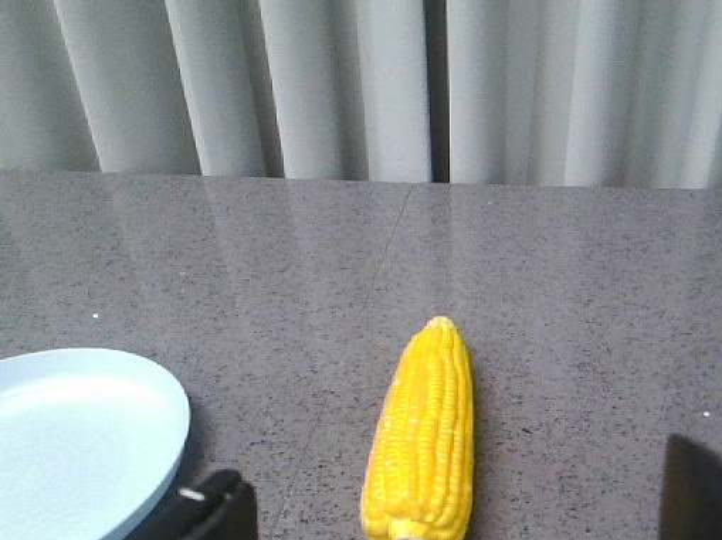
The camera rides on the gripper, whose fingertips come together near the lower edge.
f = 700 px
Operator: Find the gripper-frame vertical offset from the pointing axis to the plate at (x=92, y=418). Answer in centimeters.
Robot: Shift 12.6 centimeters down.
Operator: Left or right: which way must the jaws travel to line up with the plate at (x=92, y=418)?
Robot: Left, as far as I can tell.
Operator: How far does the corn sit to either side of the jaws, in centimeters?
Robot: Approximately 1.8 centimeters to the left.
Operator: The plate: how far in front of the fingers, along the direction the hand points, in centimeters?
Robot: 26.7 centimeters from the fingertips.
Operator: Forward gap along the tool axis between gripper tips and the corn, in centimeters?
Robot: Approximately 16.5 centimeters.
